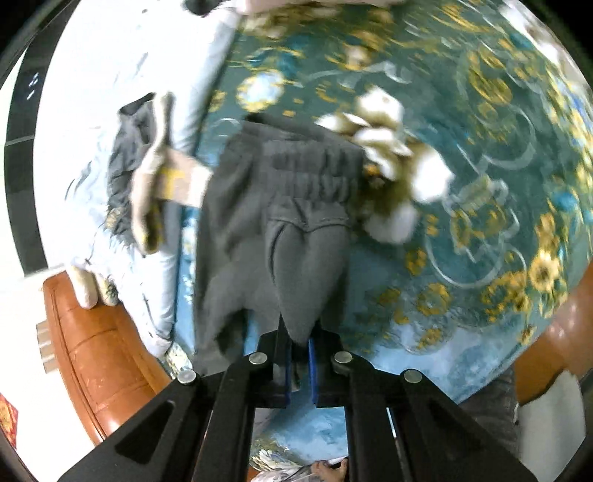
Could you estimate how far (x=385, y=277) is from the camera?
22.2 centimetres

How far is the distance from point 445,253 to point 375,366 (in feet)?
0.542

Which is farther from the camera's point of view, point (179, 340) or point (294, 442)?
point (179, 340)

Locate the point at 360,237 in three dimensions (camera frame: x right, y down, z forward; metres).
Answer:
(0.067, -0.017, 0.228)

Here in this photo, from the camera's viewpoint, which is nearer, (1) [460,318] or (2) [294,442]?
(1) [460,318]

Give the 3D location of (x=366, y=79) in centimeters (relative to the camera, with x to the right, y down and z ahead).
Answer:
(7.3, -18.0, 17.3)

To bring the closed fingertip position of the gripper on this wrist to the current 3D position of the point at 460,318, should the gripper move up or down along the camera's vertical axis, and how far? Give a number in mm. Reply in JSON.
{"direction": "down", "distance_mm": 29}

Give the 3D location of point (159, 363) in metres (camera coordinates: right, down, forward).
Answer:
(-0.686, 0.548, 0.900)

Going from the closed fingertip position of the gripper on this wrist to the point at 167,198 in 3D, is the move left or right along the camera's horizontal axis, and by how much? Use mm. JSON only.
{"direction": "left", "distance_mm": 241}

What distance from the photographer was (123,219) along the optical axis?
46.7cm

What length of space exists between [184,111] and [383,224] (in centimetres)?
35.9

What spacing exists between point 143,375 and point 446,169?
4.282 feet

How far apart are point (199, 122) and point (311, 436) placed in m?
0.648

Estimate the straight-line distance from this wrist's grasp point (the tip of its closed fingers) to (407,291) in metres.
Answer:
0.140

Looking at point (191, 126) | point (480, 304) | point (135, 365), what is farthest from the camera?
point (135, 365)

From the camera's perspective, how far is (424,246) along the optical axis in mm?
191

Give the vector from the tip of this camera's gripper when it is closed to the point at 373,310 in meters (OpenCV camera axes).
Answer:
(0.085, 0.026, 0.109)

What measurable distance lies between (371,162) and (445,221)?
0.090 m

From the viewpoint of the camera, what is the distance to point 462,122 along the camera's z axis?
0.136 m

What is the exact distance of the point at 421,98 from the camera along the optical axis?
15.1 cm

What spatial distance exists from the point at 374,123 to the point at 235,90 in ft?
0.742

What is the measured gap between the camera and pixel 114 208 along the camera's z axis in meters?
0.447

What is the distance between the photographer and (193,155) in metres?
0.355

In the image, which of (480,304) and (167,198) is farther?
(167,198)

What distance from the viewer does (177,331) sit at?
62.1 cm

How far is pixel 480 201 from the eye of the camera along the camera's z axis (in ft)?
0.485

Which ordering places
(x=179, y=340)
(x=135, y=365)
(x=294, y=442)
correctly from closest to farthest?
(x=294, y=442)
(x=179, y=340)
(x=135, y=365)
